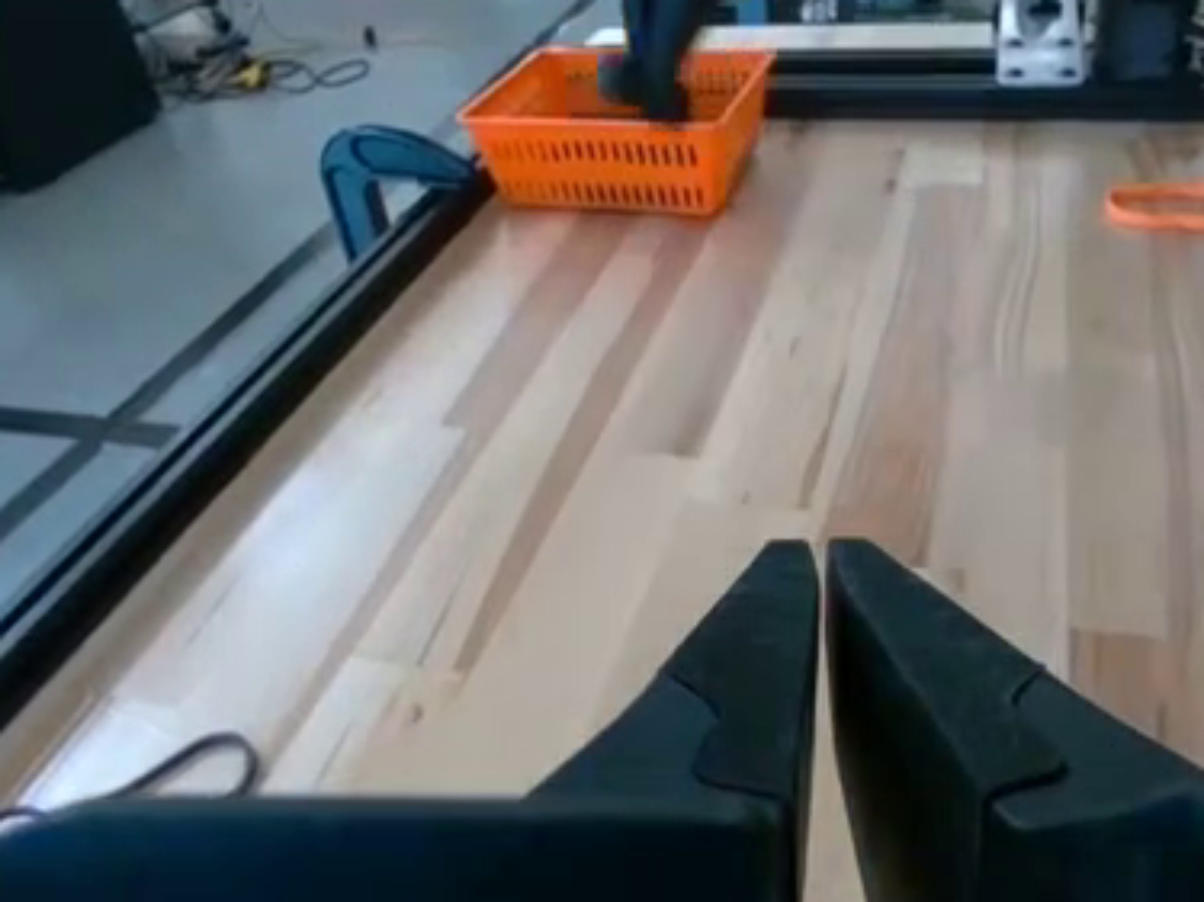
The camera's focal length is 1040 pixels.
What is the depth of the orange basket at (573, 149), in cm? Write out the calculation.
True size ≈ 15.6 cm
Edge pixels: (466, 129), (755, 135)
Size in pixels = √((755 - 466)² + (135 - 129)²) = 289 px
Distance from the camera = focal length × true size / size in pixels = 1040 × 15.6 / 289 = 56.1 cm
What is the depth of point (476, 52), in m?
3.589
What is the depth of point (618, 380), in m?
0.444
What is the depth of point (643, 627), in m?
0.333
